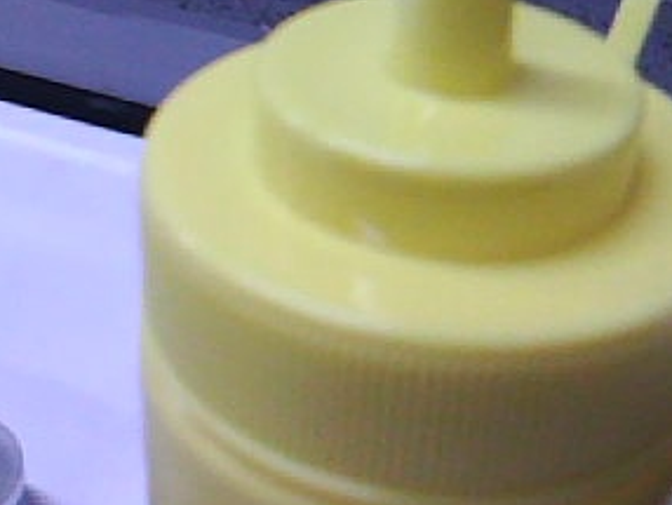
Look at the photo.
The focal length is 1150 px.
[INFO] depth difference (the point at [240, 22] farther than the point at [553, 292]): 288 millimeters.
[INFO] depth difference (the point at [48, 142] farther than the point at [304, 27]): 305 millimeters.
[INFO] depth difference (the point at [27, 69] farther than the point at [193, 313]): 331 millimeters.
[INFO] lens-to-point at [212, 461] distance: 113 millimeters.
